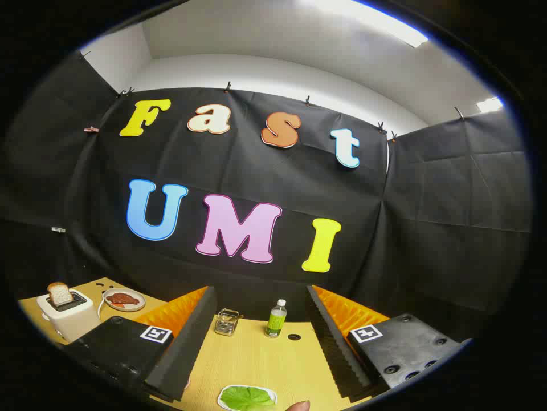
Depth to the round plate @ [125, 300], please. I need it in centimeters.

Relative to the camera, the round plate @ [125, 300] sits at a depth of 50.4 cm.

How much farther off is point [216, 104] than the green-labelled bottle @ [276, 318] (centimeters)?

Taking the green-labelled bottle @ [276, 318] as the reference, point [216, 104] is farther away by 29.0 cm.

Check whether point [184, 262] lies at a greater depth than point [354, 295]. (yes/no)

no

Quick check: how far is point [354, 295] from the green-labelled bottle @ [276, 318] (centimeters)?

In the real scene, point [354, 295] and the green-labelled bottle @ [276, 318] are separated by 55.1 cm, point to point.

From the camera, how far is point [217, 181] (centimeters)?

Seen from the camera, point [217, 181] lies at a depth of 81.1 cm.

Does point [119, 209] sit beyond the 140 cm mark from the camera? (yes/no)

no

